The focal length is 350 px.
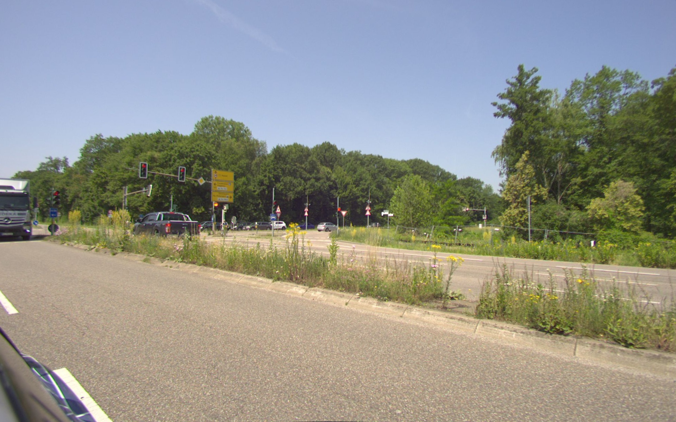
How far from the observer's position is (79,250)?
50.7 feet

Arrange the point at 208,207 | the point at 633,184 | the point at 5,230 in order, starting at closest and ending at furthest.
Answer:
the point at 5,230, the point at 633,184, the point at 208,207

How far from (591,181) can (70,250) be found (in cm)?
5595

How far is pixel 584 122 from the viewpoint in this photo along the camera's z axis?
4927 centimetres

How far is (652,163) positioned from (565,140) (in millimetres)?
10720

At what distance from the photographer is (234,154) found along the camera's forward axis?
69.8 meters

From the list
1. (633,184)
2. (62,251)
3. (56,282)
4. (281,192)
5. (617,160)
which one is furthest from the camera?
(281,192)

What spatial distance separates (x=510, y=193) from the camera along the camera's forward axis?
140 ft

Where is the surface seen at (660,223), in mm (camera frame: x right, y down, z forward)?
(36223, 1483, 38846)

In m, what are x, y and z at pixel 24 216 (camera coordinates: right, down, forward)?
(-19.30, 0.38, 21.99)

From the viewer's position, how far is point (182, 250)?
32.9 ft

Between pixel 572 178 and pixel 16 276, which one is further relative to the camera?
pixel 572 178

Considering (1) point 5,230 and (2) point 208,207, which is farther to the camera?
(2) point 208,207

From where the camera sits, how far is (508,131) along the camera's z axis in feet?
148

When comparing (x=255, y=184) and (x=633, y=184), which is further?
(x=255, y=184)

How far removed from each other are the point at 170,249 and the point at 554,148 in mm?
44793

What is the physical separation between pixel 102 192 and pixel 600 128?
8478 centimetres

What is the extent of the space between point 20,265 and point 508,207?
4602 centimetres

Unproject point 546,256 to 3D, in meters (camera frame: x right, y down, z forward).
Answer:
(10.78, 2.27, 17.70)

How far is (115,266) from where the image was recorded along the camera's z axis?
10.3 meters

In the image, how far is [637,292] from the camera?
322 inches

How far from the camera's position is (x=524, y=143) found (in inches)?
1695

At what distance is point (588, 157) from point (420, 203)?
85.3ft
